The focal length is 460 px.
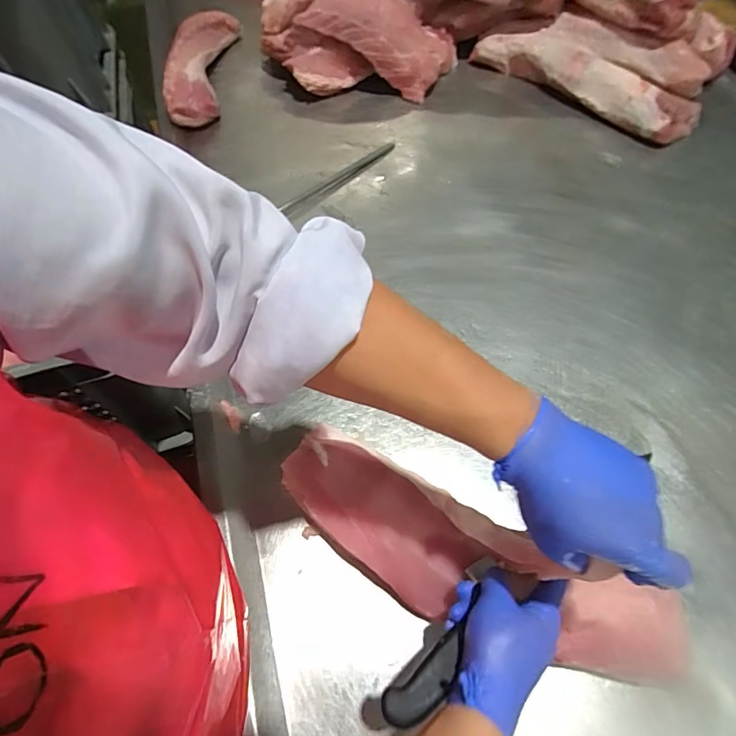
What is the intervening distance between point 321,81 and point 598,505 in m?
0.983

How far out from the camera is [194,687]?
272 millimetres

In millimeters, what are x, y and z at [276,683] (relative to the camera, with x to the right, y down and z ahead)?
(-89, 304, 446)

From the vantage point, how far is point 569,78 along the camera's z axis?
0.942 metres

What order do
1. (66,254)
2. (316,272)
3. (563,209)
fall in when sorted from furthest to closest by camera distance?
1. (563,209)
2. (316,272)
3. (66,254)

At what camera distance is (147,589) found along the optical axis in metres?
0.254

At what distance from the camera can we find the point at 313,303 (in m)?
0.273

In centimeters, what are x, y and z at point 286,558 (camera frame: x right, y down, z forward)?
(-9.0, 21.2, 51.5)

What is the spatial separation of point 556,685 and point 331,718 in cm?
21.9

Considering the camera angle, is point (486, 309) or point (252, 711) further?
point (486, 309)

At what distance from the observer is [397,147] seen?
0.893 meters

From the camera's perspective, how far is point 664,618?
1.457 ft

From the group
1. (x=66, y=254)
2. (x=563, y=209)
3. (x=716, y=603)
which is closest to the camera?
(x=66, y=254)

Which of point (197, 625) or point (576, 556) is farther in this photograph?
point (576, 556)

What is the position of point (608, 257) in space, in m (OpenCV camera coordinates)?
(0.385, -0.177, 0.742)

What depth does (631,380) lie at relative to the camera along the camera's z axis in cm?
62.1

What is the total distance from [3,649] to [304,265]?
22.2cm

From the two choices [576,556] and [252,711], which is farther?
[252,711]

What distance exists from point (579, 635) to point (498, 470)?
0.246 metres

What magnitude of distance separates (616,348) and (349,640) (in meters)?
0.509

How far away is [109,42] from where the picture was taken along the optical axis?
0.759 metres

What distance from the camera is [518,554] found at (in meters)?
0.408

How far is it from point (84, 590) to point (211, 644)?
0.098 meters
